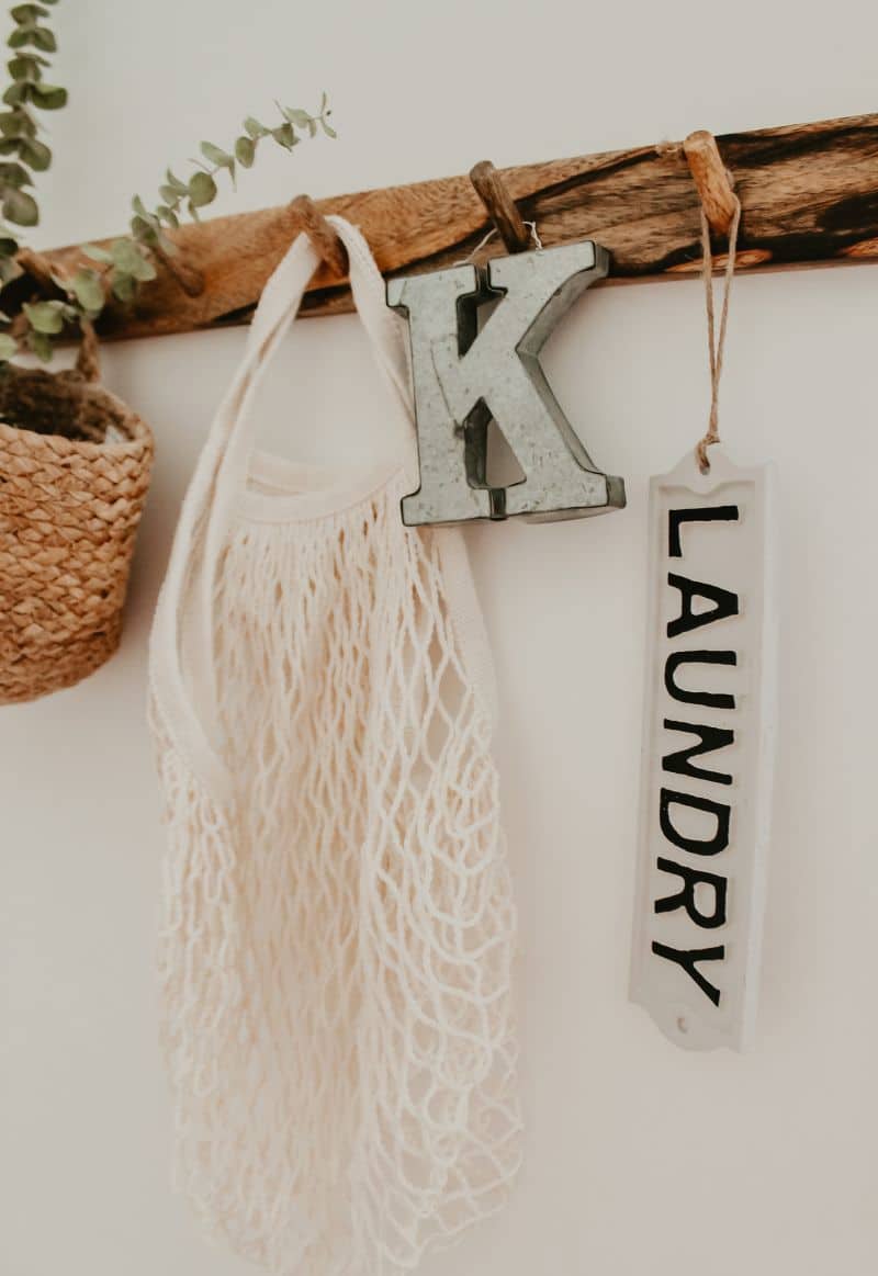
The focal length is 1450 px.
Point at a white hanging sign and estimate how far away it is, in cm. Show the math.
Location: (707, 753)
Edge pixels: (697, 1049), (718, 452)
Size in the image = √((718 − 697)² + (1049 − 452)²) = 597 px
Actual size ≈ 26.6 cm
Depth = focal length × actual size / size in the image = 1450 × 26.6 / 597 = 64.6 cm
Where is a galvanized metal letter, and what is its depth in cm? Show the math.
Location: (496, 390)
Edge pixels: (492, 261), (504, 517)
Size in the image = √((504 − 492)² + (517 − 261)²) = 256 px
Actual size ≈ 11.8 cm
Depth = focal length × actual size / size in the image = 1450 × 11.8 / 256 = 66.8 cm
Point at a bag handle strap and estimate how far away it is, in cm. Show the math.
Location: (234, 464)
Edge pixels: (180, 741), (349, 224)
Size in the image = √((349 − 180)² + (741 − 224)²) = 544 px
Actual size ≈ 27.4 cm
Depth = focal length × actual size / size in the image = 1450 × 27.4 / 544 = 73.0 cm
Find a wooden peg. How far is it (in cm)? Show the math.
Location: (711, 180)
Edge pixels: (698, 130), (727, 234)
Size in the image = √((727 − 698)² + (234 − 130)²) = 108 px
Actual size ≈ 4.6 cm
Depth = focal length × actual size / size in the image = 1450 × 4.6 / 108 = 61.8 cm
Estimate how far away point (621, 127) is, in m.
0.692
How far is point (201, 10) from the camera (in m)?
0.795
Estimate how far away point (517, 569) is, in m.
0.730
